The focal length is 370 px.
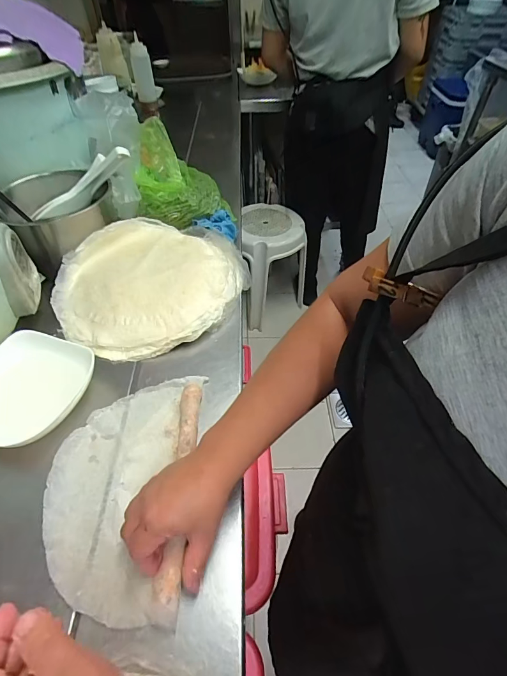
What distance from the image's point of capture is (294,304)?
5.760ft

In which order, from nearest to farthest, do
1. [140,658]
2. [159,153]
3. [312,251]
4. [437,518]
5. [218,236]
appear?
[437,518] < [140,658] < [218,236] < [159,153] < [312,251]

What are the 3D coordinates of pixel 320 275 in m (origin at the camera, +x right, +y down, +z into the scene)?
(0.382, -0.360, 2.092)

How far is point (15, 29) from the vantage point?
0.83m

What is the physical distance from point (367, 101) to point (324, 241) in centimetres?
100.9

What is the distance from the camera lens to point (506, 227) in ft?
0.62

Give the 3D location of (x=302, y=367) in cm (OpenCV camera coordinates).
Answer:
(4.6, 2.7, 33.6)

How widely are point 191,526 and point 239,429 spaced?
0.09 metres

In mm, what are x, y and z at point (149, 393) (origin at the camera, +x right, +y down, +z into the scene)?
(-134, 72, 473)

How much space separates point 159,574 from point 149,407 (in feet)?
0.62

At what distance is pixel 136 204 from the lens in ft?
2.23

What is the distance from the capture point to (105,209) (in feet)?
2.28

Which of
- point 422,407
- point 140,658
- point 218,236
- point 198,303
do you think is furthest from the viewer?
point 218,236

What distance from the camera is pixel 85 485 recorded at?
397 millimetres

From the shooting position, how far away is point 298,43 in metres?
1.04

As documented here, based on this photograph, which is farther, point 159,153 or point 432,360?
point 159,153

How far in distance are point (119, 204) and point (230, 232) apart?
209 millimetres

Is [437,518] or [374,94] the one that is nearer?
[437,518]

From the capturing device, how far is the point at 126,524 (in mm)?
330

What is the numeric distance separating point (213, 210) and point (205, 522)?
0.58 metres

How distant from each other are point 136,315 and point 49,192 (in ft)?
1.15

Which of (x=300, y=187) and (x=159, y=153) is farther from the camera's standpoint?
(x=300, y=187)

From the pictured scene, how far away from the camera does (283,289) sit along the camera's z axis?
2.02 meters
